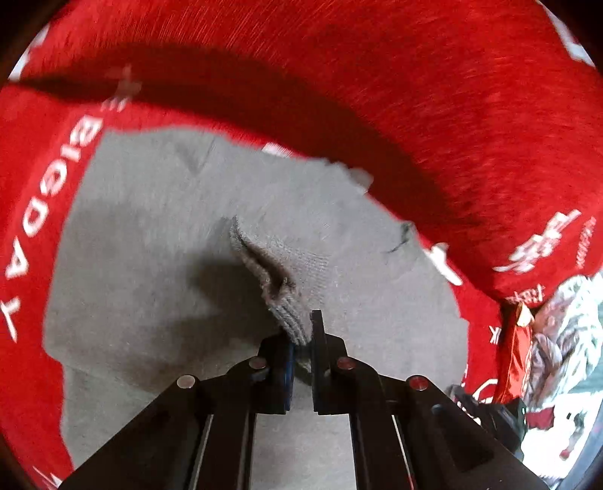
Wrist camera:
Q: I'd like the distance from the camera to point (342, 99).
A) 96mm
B) 146mm
A: B) 146mm
Q: Tell me if the red printed cloth at pixel (433, 94) is nearer to the camera than 90mm.
A) Yes
B) No
A: B) No
Q: How far do you reckon the red printed cloth at pixel (433, 94) is from point (436, 89) (mm)?
A: 6mm
Q: Work out which of point (436, 89) and point (363, 258) is closer to the camera.
A) point (363, 258)
B) point (436, 89)
A: B) point (436, 89)
Q: From where the camera stands, is point (436, 247) or point (246, 280) closer?
A) point (246, 280)
B) point (436, 247)
A: A) point (246, 280)
Q: Depth to point (397, 76), please.
A) 26mm
B) 115mm
C) 244mm
D) 54mm
A: B) 115mm
